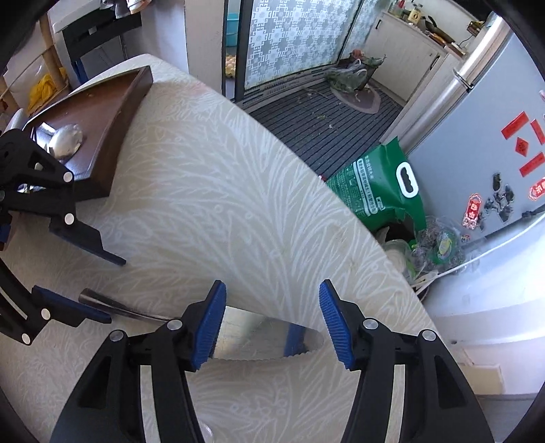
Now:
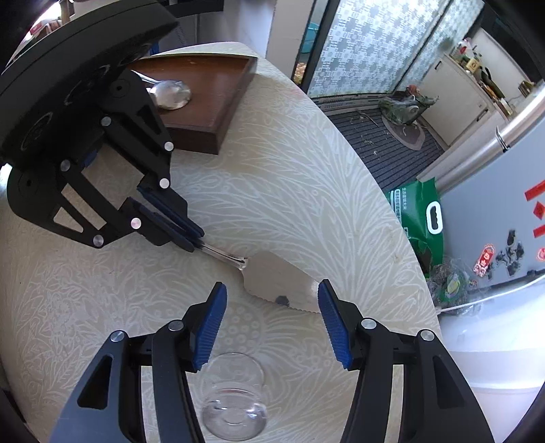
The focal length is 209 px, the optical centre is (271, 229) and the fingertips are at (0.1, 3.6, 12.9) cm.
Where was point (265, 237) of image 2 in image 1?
[165, 285]
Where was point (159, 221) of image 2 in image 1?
[65, 303]
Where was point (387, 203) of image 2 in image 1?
[328, 190]
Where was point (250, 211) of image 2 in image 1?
[144, 257]
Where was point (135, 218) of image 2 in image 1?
[43, 310]
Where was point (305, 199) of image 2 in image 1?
[206, 222]
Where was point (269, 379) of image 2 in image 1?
[220, 434]
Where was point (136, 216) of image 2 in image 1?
[43, 307]
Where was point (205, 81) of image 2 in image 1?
[99, 113]
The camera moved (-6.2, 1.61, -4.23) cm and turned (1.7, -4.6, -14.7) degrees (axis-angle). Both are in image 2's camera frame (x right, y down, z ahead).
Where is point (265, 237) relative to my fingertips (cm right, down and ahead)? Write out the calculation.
Same point in image 1: (165, 285)
Lens distortion: too large to triangulate
Estimated depth ≈ 16.7 cm
Right of the camera = (x − centre x) × depth / focal length = (265 − 271) × 16.7 / 209 = -0.5 cm
Down from the camera = (y − centre y) × depth / focal length = (237 − 229) × 16.7 / 209 = 0.6 cm
From the fingertips = (right, down, depth) − fingertips = (-0.5, 0.6, 16.7) − (0.1, 3.6, 12.9) = (-0.6, -3.0, 3.8) cm
Would closing now pinch that exact spot? no
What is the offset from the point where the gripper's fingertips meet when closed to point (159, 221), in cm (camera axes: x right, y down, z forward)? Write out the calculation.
Same point in image 1: (65, 303)
Lens distortion: too large to triangulate
Estimated depth ≈ 12.3 cm
Right of the camera ≈ -7.4 cm
Down from the camera ≈ -0.5 cm
From the fingertips = (right, down, depth) − fingertips = (-7.4, -0.5, 12.3) − (0.1, 3.6, 12.9) = (-7.5, -4.1, -0.6) cm
Would closing now pinch that exact spot? no
